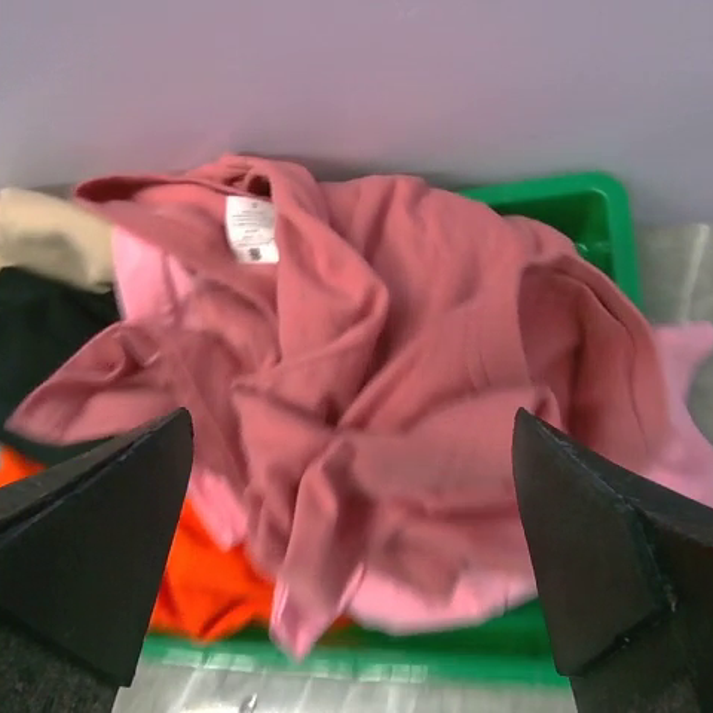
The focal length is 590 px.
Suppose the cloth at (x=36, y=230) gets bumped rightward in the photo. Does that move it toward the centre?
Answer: yes
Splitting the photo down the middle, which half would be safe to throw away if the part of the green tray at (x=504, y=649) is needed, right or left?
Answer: left
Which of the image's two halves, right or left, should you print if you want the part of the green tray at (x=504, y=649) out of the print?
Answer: left
